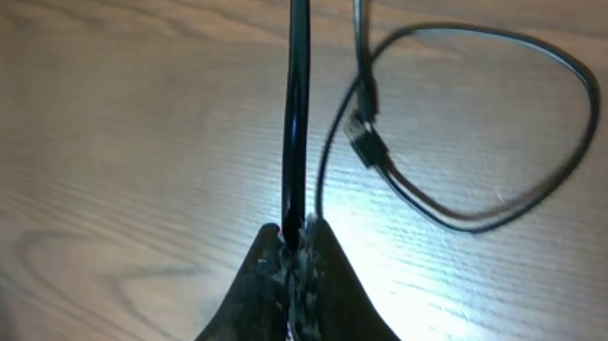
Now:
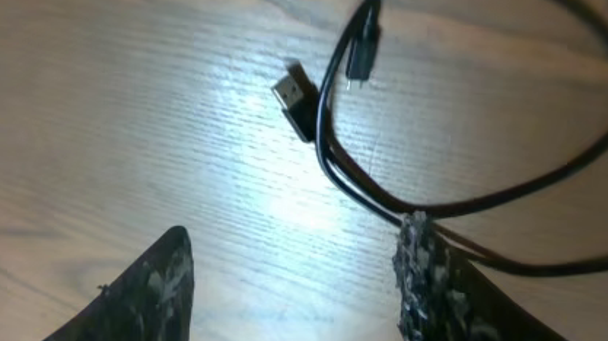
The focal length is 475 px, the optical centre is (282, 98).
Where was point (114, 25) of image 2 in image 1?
[275, 67]
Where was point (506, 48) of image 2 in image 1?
[598, 49]
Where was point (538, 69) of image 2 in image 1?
out of view
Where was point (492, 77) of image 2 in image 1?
[590, 74]
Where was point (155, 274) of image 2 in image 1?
on the gripper
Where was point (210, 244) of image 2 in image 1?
hidden
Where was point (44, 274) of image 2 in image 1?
[180, 317]
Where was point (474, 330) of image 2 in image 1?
on the gripper
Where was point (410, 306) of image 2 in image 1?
on the gripper
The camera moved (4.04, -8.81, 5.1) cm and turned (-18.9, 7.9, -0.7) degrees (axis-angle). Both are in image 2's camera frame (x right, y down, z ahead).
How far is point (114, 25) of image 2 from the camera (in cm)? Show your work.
Same point in image 1: (275, 67)
Lens distortion: small
Without the rotation = (275, 67) rotated by (18.9, -7.9, 0.7) degrees = (206, -102)
Disparity in y = -102 - 25 = -127 px
Pixels from centre = -102 - 98 = -200 px
Depth = (focal length · move down - pixels from centre · move ahead) / disparity = (475 · (-8.81) - (-200) · 5.1) / (-127) = (-4184.75 - (-1020)) / (-127) = -3164.75 / (-127) = 24.9 cm
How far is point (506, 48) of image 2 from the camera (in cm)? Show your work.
Same point in image 1: (598, 49)
Lens distortion: small
Without the rotation = (598, 49) rotated by (18.9, -7.9, 0.7) degrees = (535, -107)
Disparity in y = -107 - 48 = -155 px
Pixels from centre = -107 - 98 = -205 px
Depth = (focal length · move down - pixels from centre · move ahead) / disparity = (475 · (-8.81) - (-205) · 5.1) / (-155) = (-4184.75 - (-1045.5)) / (-155) = -3139.25 / (-155) = 20.3 cm
